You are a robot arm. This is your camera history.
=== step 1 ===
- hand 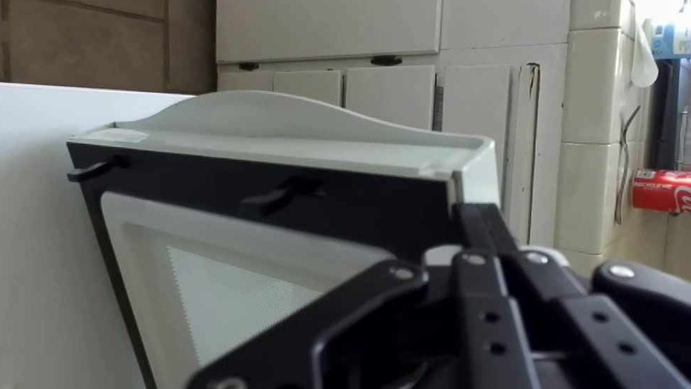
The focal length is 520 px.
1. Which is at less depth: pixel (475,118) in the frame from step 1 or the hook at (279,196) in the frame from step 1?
The hook at (279,196) in the frame from step 1
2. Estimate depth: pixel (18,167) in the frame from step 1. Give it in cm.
35.4 centimetres
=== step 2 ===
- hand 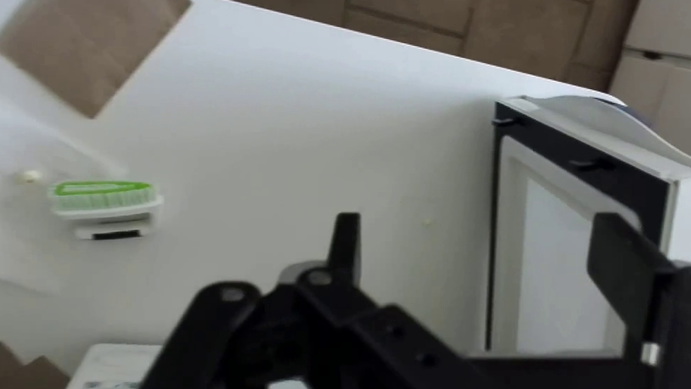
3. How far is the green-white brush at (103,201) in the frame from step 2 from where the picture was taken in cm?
55.8 centimetres
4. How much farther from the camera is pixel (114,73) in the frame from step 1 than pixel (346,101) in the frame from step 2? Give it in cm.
54.9 centimetres
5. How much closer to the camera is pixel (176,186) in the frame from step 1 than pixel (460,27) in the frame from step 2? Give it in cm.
99.1 centimetres
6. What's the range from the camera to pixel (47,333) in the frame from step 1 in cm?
38.3 centimetres
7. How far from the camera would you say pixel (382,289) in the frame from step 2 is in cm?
67.3 centimetres
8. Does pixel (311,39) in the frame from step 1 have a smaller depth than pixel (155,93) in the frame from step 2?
Nope
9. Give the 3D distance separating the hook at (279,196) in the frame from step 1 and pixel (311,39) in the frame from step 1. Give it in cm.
89.0 centimetres
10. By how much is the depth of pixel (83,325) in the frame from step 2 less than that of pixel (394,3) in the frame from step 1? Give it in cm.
27.8 centimetres
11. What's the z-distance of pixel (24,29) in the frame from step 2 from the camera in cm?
51.9 centimetres
